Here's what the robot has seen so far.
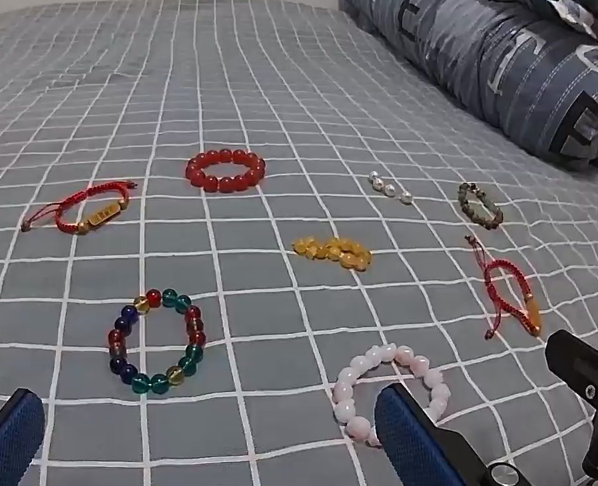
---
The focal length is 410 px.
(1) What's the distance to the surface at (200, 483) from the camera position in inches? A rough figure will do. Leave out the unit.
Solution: 6
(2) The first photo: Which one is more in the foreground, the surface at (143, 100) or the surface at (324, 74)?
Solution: surface at (143, 100)
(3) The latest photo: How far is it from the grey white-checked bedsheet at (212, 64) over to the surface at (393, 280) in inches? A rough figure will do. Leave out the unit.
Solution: 23
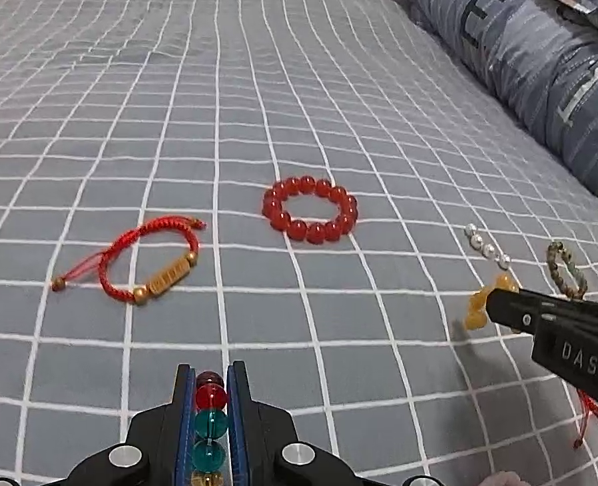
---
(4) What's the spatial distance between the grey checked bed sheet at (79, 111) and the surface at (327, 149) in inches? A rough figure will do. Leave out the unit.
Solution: 10
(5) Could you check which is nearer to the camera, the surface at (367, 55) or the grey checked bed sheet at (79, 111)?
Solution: grey checked bed sheet at (79, 111)
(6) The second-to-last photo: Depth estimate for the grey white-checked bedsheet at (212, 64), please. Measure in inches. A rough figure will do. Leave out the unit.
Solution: 28
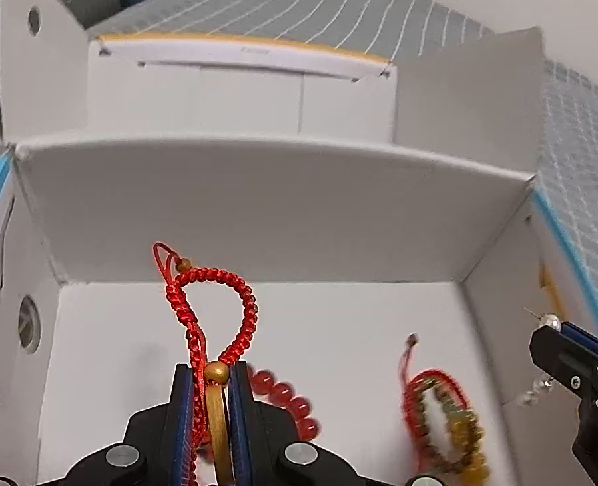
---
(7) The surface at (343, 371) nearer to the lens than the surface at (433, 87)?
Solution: Yes.
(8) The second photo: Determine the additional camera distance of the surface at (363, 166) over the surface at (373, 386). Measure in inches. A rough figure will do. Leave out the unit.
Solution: 7
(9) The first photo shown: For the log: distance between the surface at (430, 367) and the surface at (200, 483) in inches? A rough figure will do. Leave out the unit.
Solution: 6
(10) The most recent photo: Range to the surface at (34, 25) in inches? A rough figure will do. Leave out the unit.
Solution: 8
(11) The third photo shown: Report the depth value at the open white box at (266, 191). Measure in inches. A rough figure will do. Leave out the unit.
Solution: 9
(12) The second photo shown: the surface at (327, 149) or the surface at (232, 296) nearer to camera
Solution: surface at (232, 296)
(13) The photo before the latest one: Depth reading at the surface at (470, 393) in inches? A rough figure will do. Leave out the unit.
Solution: 9
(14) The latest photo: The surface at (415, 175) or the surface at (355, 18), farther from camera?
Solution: surface at (355, 18)
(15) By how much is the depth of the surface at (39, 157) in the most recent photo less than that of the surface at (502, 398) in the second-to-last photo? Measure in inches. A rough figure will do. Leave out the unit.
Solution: 2
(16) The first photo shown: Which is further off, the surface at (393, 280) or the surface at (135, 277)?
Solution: surface at (393, 280)
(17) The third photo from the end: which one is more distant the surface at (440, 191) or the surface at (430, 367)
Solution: surface at (440, 191)
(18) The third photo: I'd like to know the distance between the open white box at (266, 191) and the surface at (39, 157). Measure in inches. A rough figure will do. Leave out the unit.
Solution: 5
